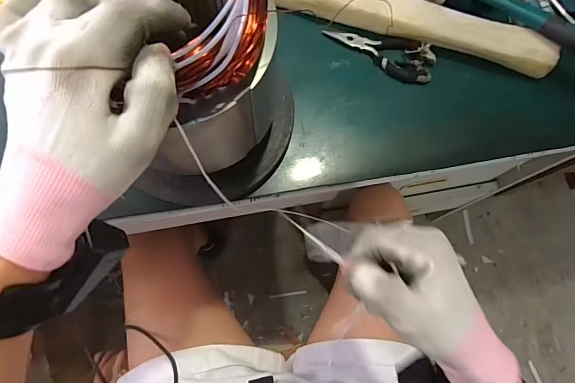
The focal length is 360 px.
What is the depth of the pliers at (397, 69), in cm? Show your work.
Edges: (322, 33), (434, 63)
Real size across the view ≈ 13.1 cm
Apparent size = √((434 - 322)² + (63 - 33)²) = 116 px
Depth = focal length × real size / apparent size = 360 × 13.1 / 116 = 40.7 cm
